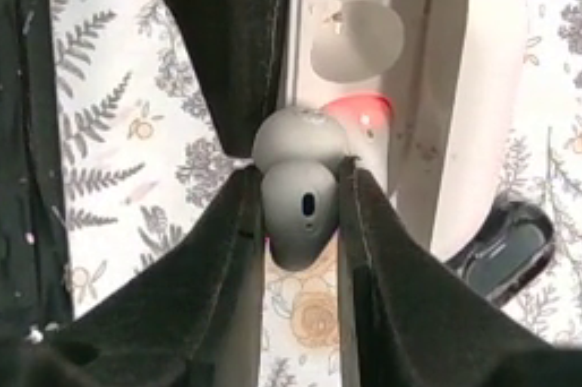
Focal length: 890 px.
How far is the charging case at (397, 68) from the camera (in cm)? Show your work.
Physical size: about 3.7 cm
Endpoints: (286, 58), (516, 79)
Size in pixels = sqrt((516 - 286)^2 + (79 - 58)^2) = 231 px
Distance = focal length * physical size / size in pixels = 890 * 3.7 / 231 = 14.3 cm
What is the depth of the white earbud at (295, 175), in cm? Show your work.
Physical size: about 2.5 cm
Endpoints: (284, 267), (304, 110)
Size in pixels = sqrt((304 - 284)^2 + (267 - 110)^2) = 158 px
Distance = focal length * physical size / size in pixels = 890 * 2.5 / 158 = 14.1 cm
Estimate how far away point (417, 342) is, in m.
0.077
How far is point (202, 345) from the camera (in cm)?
7.6
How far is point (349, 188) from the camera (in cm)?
13.2
